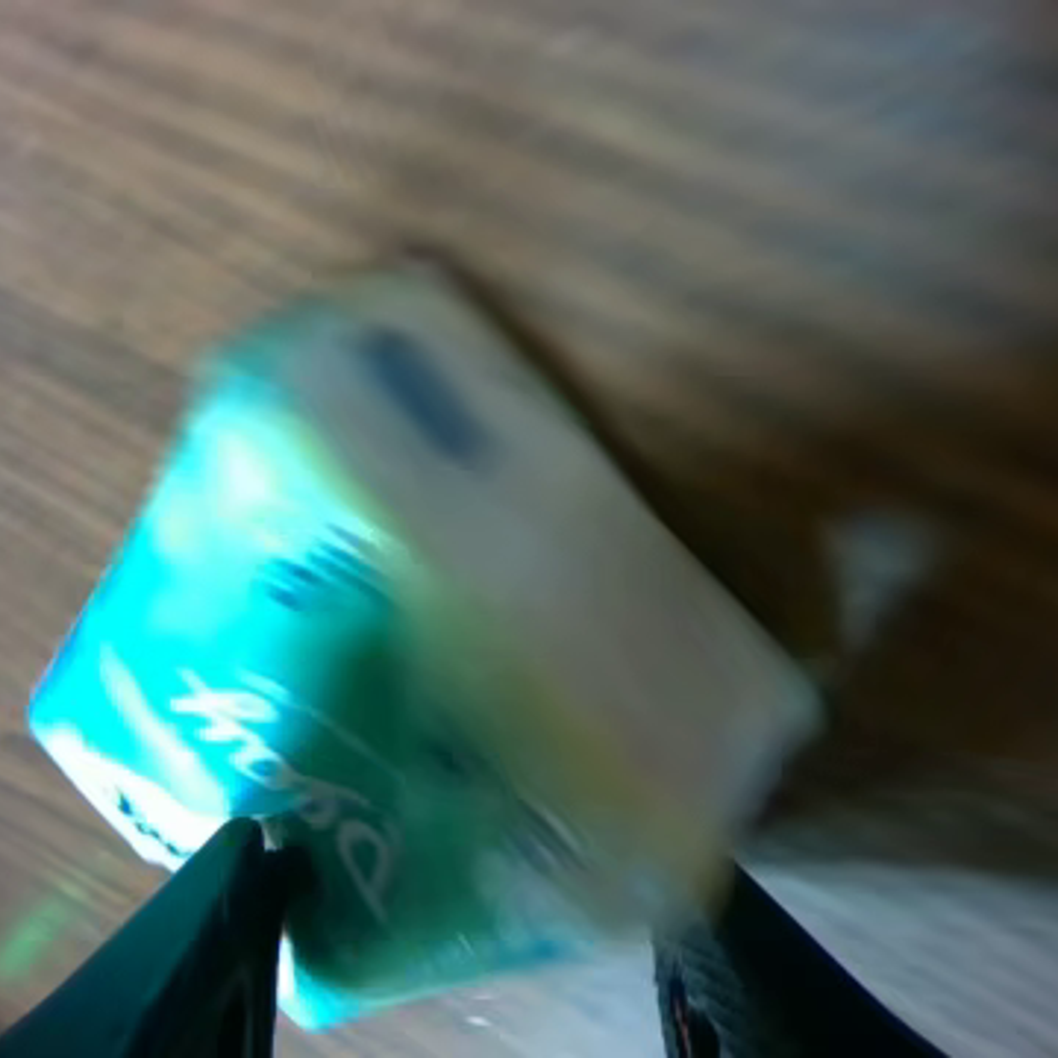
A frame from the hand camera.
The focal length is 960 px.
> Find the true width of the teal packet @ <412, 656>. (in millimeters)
I'd say 55 millimeters.
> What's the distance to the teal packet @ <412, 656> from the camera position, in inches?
I'd estimate 3.0 inches.
